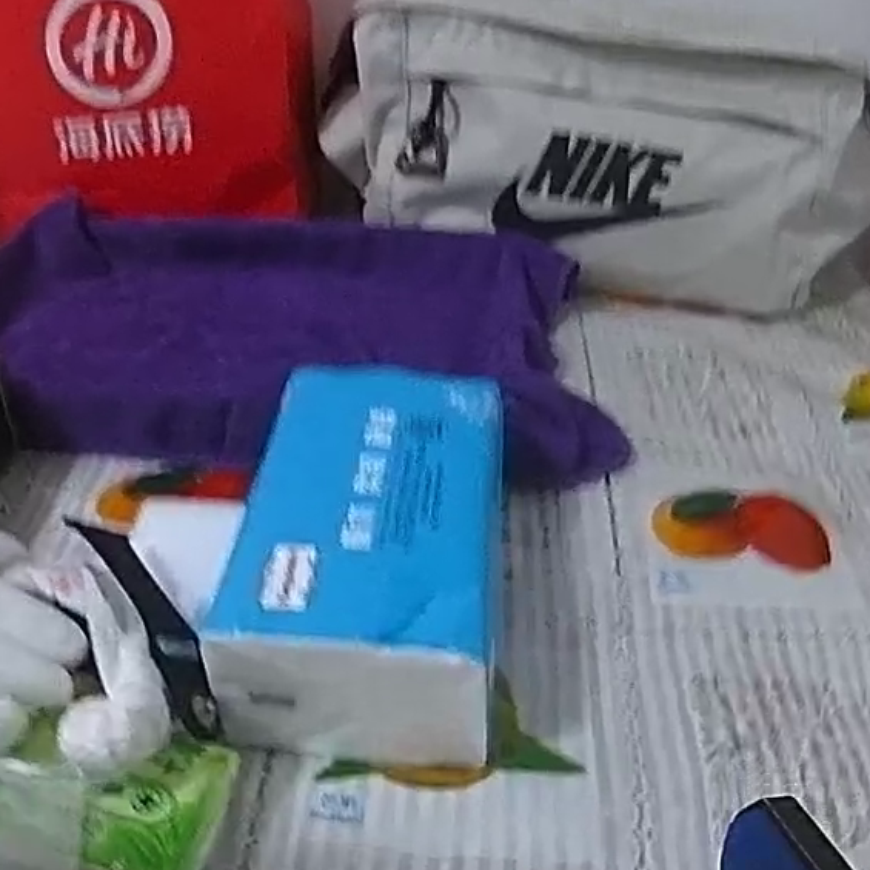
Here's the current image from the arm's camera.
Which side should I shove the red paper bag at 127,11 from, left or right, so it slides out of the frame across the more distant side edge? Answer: Left
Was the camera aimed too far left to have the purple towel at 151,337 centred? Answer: No
